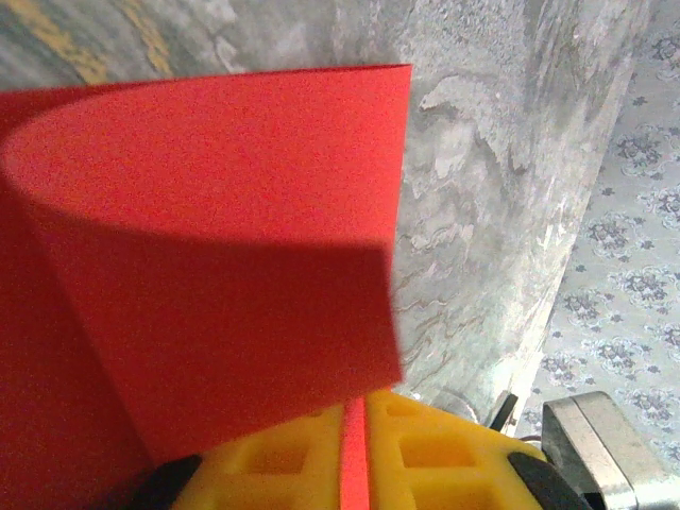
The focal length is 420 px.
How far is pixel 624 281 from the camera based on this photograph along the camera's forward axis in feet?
1.91

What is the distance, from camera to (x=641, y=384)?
24.05 inches

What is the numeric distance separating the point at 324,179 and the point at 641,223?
2.054 feet

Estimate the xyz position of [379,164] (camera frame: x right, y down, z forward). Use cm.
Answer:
(0.7, -1.8, 8.1)

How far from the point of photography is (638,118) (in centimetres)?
51.7

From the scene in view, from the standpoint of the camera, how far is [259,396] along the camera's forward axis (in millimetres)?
68

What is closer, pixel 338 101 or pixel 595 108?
pixel 338 101

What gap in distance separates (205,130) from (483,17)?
0.09 m

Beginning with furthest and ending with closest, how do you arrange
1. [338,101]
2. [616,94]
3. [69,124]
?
[616,94] > [338,101] > [69,124]

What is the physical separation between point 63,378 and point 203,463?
0.03m

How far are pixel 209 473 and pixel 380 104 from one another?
0.217ft

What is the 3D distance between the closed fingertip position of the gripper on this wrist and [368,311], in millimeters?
24

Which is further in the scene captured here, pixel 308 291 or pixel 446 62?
pixel 446 62

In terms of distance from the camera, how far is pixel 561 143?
24.1 cm

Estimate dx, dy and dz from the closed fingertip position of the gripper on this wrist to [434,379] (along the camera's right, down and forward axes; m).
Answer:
(0.037, 0.018, 0.086)

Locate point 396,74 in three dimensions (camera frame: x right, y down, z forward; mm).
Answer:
(10, -34, 79)

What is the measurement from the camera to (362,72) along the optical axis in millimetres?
70

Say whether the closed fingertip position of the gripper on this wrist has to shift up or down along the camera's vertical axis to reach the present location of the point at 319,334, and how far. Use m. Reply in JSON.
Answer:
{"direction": "up", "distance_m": 0.021}

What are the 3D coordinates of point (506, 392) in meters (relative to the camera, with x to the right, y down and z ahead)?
(0.168, 0.143, 0.431)

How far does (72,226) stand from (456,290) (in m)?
0.14

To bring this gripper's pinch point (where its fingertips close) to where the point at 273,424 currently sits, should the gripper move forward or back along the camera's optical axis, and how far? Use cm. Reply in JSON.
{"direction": "back", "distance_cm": 2.0}

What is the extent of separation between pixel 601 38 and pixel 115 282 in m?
0.29

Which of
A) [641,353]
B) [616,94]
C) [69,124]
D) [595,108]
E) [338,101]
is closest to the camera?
[69,124]

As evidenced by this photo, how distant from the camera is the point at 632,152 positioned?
531mm

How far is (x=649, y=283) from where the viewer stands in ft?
1.85

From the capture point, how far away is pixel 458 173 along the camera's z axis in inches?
4.90
